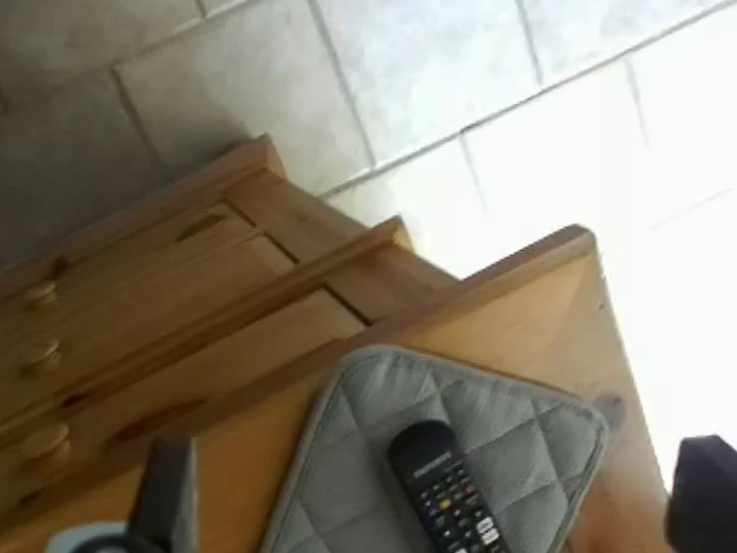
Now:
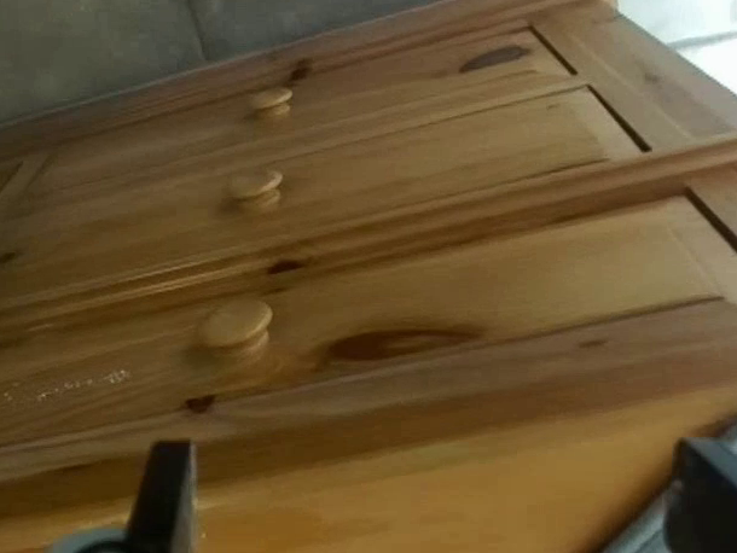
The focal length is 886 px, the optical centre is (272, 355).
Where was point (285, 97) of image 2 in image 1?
[51, 287]
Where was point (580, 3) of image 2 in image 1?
[255, 174]
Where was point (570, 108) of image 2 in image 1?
[252, 249]
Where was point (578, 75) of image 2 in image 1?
[256, 226]
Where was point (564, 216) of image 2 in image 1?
[253, 318]
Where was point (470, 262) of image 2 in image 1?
[196, 361]
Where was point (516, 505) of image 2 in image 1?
[226, 473]
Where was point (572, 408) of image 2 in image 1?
[237, 407]
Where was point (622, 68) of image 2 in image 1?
[283, 215]
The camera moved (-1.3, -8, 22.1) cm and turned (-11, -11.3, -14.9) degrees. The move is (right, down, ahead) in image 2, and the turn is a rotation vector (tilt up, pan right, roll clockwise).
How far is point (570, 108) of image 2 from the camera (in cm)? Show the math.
In image 1: (252, 249)
Lens distortion: small
With the camera's turn undone = (252, 249) rotated by (11, 11.3, 14.9) degrees = (483, 90)
Shift in x = 483 − 570 = -87 px
Pixels from centre = 483 − 272 = 211 px
Depth = (focal length × move right − pixels from centre × move ahead) ÷ shift = (886 × (-1.3) − 211 × 22.1) ÷ (-87) = (-1151.8 − 4663.1) ÷ (-87) = -5814.9 ÷ (-87) = 66.8 cm
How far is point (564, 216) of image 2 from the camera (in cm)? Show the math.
In image 1: (253, 318)
Lens distortion: small
With the camera's turn undone = (253, 318) rotated by (11, 11.3, 14.9) degrees = (463, 163)
Shift in x = 463 − 564 = -101 px
Pixels from centre = 463 − 272 = 191 px
Depth = (focal length × move right − pixels from centre × move ahead) ÷ shift = (886 × (-1.3) − 191 × 22.1) ÷ (-101) = (-1151.8 − 4221.1) ÷ (-101) = -5372.9 ÷ (-101) = 53.2 cm
